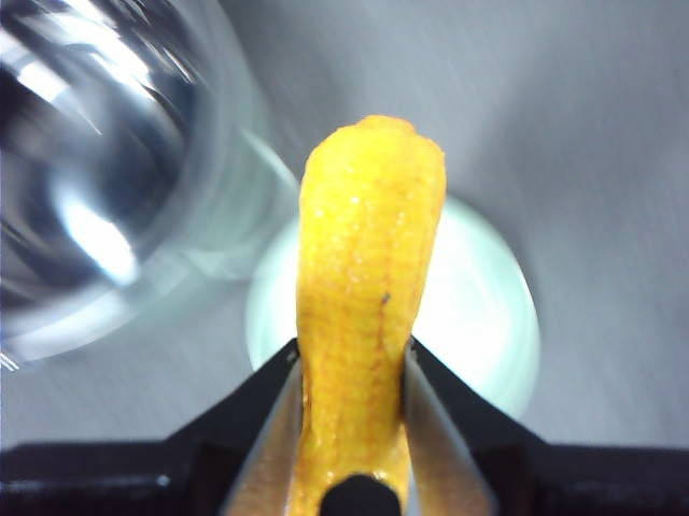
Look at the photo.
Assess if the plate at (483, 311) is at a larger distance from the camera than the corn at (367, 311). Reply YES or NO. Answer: YES
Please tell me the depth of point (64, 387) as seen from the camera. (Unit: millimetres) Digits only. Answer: 358
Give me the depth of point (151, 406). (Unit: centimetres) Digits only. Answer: 36
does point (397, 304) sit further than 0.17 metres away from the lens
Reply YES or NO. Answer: NO
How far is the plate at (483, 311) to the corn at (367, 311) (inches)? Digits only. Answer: 11
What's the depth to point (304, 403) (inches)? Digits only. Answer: 5
